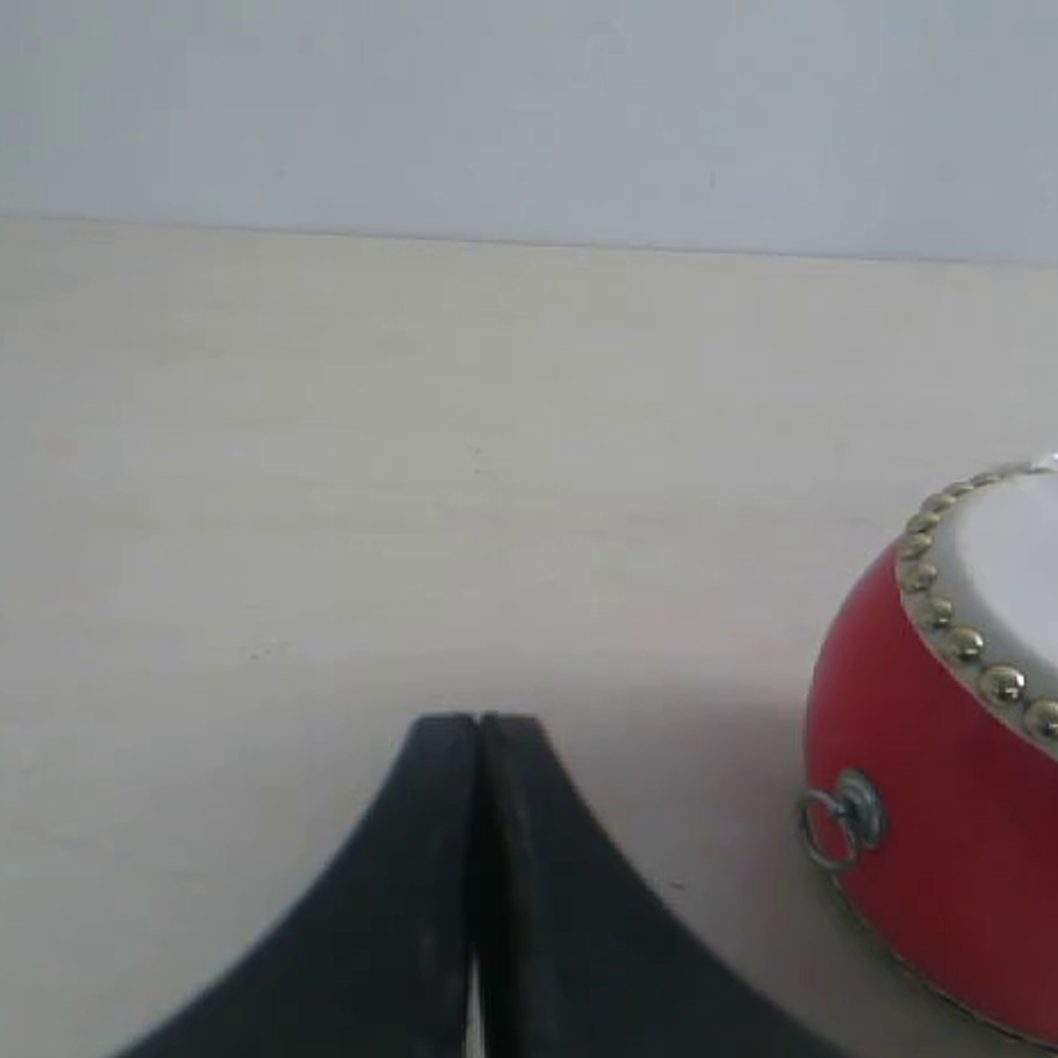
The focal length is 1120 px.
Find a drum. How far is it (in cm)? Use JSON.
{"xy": [983, 892], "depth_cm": 25.0}
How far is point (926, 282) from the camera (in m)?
0.680
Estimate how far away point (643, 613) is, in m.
0.406
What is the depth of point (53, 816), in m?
0.312
